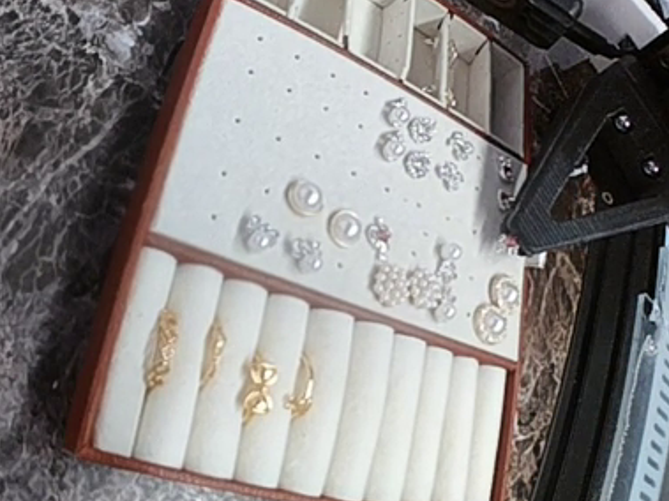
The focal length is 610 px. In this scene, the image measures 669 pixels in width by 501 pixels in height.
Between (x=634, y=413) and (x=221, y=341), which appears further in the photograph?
(x=634, y=413)

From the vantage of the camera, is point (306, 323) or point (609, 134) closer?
point (306, 323)

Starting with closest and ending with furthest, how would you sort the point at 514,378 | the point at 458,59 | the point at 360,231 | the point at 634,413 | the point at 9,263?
the point at 9,263 < the point at 360,231 < the point at 514,378 < the point at 458,59 < the point at 634,413

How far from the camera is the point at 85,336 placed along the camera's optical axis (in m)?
0.161

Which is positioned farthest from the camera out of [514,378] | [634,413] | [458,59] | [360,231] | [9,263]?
[634,413]

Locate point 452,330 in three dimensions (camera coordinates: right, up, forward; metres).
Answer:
(0.042, -0.028, 0.210)

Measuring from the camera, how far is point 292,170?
18.6cm

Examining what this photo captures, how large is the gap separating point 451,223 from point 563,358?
0.113 metres

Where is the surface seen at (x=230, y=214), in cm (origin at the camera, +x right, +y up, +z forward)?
(-3.0, 1.0, 17.1)

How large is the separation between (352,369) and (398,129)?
8.9 cm

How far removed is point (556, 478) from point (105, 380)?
0.219m

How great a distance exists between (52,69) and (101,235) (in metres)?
0.056

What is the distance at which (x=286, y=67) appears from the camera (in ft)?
0.639

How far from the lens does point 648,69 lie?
0.723 feet

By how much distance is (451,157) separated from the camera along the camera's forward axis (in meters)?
0.230

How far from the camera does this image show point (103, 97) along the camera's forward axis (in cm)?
17.9

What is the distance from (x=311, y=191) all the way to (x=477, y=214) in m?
0.075

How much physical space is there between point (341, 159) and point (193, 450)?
10.3 centimetres

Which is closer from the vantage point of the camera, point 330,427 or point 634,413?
point 330,427

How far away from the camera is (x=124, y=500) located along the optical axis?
0.156 m

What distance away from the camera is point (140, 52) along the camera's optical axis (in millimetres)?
190

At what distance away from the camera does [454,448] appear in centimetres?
20.1

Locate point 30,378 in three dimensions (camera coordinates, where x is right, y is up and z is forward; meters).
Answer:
(-0.083, -0.035, 0.149)
